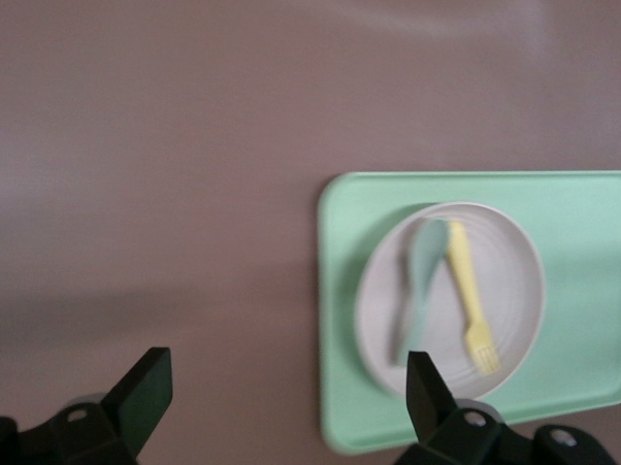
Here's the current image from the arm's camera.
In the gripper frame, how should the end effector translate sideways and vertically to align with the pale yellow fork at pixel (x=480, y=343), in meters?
0.173 m right, 0.078 m down.
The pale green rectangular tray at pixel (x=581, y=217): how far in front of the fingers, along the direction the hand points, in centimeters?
26.9 cm.
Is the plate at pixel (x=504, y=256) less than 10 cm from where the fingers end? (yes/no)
No.
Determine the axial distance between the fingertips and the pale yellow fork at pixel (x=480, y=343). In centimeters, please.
22.3 cm.
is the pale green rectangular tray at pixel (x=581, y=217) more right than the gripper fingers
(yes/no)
Yes.
